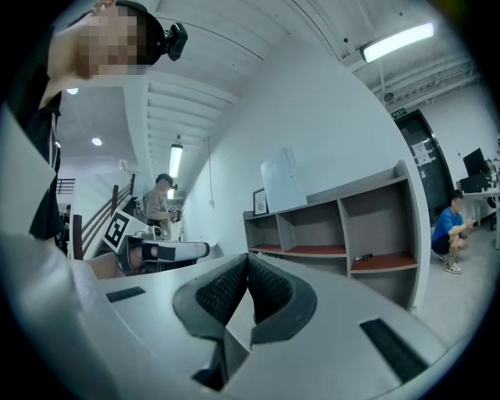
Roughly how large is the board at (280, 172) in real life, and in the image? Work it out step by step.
True span ≈ 32.1 cm
Endpoints: (276, 151), (288, 209)
Span in pixels = √((288 − 276)² + (209 − 151)²) = 59 px
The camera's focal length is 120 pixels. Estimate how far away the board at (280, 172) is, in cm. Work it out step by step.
Depth = focal length × true span ÷ span in pixels = 120 × 32.1 ÷ 59 = 65.3 cm
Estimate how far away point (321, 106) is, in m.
0.504
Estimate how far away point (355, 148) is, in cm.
40.5
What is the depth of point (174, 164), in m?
2.010
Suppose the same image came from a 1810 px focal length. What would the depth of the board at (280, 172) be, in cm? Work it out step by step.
Depth = focal length × true span ÷ span in pixels = 1810 × 32.1 ÷ 59 = 984.8 cm
